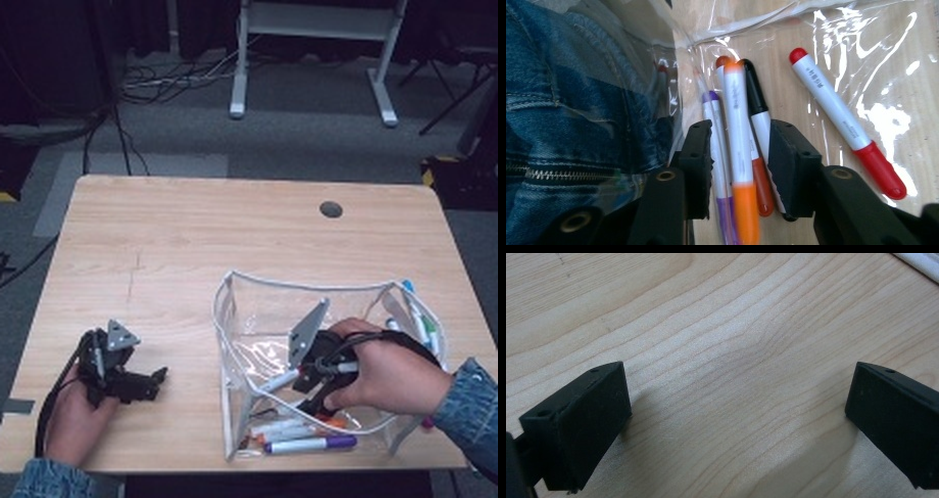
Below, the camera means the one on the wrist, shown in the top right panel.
- how long the red marker at pixel (844, 116) is (centimetres)? Format: JSON
- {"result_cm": 13.5}
